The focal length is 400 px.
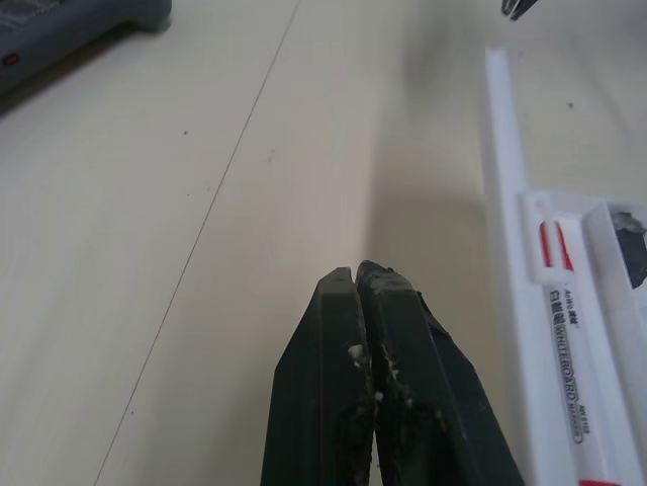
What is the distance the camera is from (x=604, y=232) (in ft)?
0.675

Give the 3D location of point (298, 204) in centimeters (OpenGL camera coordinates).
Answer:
(-1.3, 2.2, -21.9)

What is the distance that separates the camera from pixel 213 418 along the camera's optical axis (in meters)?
0.158

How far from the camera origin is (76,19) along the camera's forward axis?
0.254 m

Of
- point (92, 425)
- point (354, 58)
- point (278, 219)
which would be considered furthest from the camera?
point (354, 58)

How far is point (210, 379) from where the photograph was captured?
0.547 ft

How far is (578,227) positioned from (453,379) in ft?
0.619

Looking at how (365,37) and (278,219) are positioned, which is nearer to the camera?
(278,219)

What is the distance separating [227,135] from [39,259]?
0.122 m

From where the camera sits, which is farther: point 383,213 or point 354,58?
point 354,58

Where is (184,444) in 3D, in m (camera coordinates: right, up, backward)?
(-0.053, -0.077, -0.153)

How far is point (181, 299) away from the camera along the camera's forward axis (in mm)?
186

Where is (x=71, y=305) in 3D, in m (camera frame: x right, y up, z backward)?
(-0.115, -0.028, -0.181)

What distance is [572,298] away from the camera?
0.174 meters

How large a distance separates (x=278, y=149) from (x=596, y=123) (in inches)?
8.42

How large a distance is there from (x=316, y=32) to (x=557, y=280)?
0.253 m

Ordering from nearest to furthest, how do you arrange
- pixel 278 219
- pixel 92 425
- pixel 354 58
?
pixel 92 425 < pixel 278 219 < pixel 354 58

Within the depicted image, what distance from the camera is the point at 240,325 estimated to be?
0.180 m

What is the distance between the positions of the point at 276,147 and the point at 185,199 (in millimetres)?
63

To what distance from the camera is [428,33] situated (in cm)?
31.8

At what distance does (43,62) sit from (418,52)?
0.836ft

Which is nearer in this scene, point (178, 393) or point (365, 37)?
point (178, 393)

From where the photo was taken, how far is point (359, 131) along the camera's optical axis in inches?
9.95
